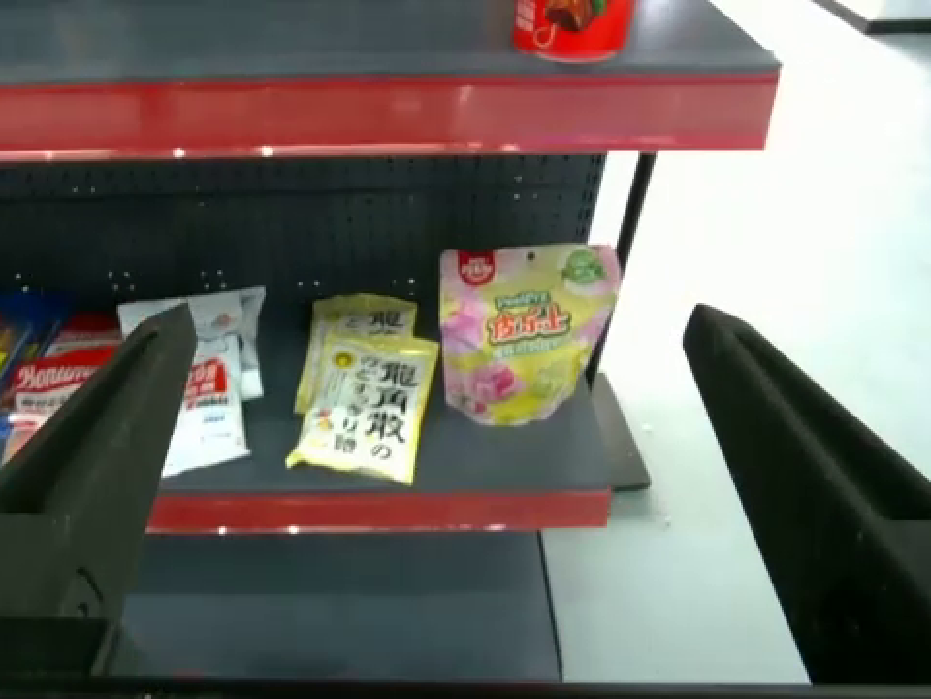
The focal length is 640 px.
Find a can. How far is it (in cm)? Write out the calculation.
Pixel: (565, 35)
Edges: (514, 31), (627, 31)
Size in the image = 627 - 514 = 113 px
Actual size ≈ 6.0 cm
Depth = focal length × actual size / size in the image = 640 × 6.0 / 113 = 34.0 cm
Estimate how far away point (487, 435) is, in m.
0.702
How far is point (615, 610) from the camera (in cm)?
110.9
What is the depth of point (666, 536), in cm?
120.4
